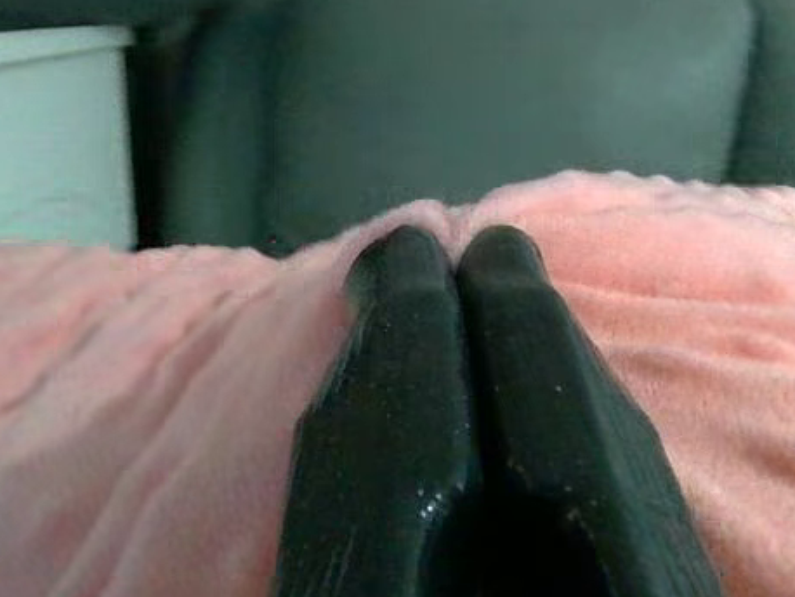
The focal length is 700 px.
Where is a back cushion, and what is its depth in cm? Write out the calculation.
Position in the image: (434, 77)
Edge pixels: (276, 104), (738, 104)
Size in the image = 738 - 276 = 462 px
Physical size ≈ 54.4 cm
Distance from the camera = focal length × physical size / size in the image = 700 × 54.4 / 462 = 82.4 cm
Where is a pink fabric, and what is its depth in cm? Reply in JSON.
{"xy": [7, 398], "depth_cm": 17.6}
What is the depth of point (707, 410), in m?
0.097
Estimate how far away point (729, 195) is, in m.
0.151
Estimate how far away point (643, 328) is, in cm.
11.1
